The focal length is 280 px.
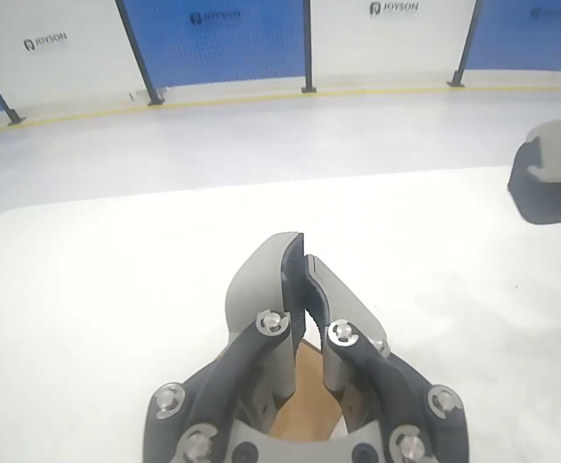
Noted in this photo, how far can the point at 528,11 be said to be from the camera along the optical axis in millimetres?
2329

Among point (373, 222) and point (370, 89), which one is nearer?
point (373, 222)

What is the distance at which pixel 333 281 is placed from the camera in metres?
0.105

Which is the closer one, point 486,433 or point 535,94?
point 486,433

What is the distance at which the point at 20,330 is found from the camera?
0.319 m

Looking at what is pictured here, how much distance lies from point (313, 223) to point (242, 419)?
0.355 meters

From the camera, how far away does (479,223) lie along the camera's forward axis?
1.251 feet

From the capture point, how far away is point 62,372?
0.277m

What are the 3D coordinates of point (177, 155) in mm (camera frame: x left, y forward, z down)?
(737, 2151, -542)

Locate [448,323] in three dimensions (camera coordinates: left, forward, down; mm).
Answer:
(-177, 273, 96)

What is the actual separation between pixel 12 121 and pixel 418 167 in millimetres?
3789

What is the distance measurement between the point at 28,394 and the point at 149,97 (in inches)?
125.54

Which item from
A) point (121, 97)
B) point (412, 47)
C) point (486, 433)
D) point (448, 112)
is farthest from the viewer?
point (121, 97)

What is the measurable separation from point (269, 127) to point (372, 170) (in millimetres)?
970

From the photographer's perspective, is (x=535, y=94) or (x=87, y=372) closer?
(x=87, y=372)

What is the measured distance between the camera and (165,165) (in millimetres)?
2053

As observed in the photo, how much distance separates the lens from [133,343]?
0.296 meters

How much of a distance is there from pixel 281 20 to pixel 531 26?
2306mm

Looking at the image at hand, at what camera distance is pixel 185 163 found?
2057 mm

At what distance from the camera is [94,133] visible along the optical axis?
2560 mm

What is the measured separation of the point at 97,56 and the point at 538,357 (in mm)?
3475

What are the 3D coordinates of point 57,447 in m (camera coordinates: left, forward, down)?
(0.192, 0.224, 0.182)

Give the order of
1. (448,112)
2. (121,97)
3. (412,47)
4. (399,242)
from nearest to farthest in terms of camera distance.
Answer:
(399,242)
(448,112)
(412,47)
(121,97)
